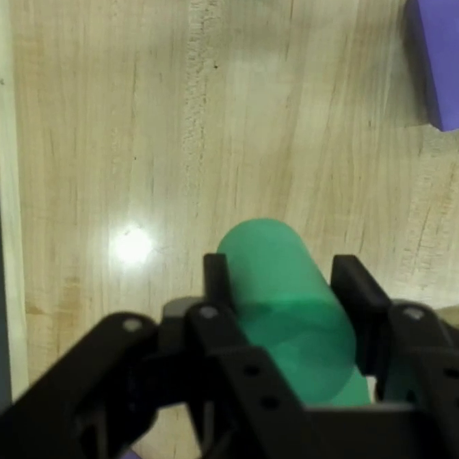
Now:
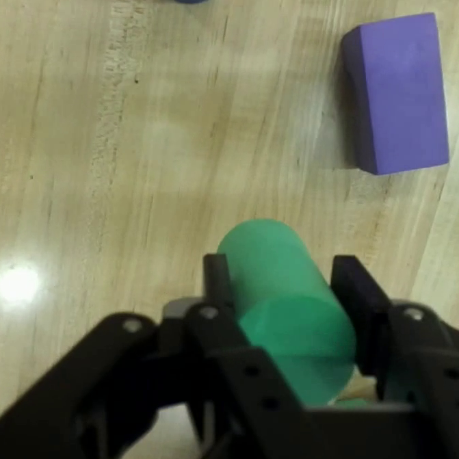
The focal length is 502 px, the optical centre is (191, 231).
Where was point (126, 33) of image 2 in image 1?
[204, 25]
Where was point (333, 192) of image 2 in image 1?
[406, 148]
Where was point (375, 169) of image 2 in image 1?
[442, 127]
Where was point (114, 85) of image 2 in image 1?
[197, 72]
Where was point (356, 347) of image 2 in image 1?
on the gripper
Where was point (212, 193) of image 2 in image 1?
[291, 160]
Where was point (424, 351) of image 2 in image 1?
on the gripper
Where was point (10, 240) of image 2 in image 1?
[123, 212]
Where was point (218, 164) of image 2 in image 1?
[294, 133]
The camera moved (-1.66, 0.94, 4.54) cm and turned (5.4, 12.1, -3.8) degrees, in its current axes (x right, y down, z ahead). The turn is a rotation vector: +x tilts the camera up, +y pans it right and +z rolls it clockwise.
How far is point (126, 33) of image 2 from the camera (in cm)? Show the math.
Same point in image 1: (204, 25)
Lens distortion: small
Without the rotation = (204, 25) rotated by (-5.4, -12.1, 3.8) degrees = (110, 74)
Shift in y = 74 - 33 = 41 px
Pixels from centre = 74 - 231 = -157 px
Depth = (focal length * move down - pixels from centre * move ahead) / shift = (502 * 0.94 - (-157) * 4.54) / 41 = (471.88 - (-712.78)) / 41 = 1184.66 / 41 = 28.9 cm
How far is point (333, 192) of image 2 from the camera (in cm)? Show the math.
Same point in image 1: (406, 148)
Lens distortion: small
Without the rotation = (406, 148) rotated by (-5.4, -12.1, 3.8) degrees = (291, 210)
Shift in x = 291 - 333 = -42 px
Pixels from centre = 291 - 191 = 100 px
Depth = (focal length * move right - pixels from centre * move ahead) / shift = (502 * (-1.66) - 100 * 4.54) / (-42) = (-833.32 - 454) / (-42) = -1287.32 / (-42) = 30.7 cm
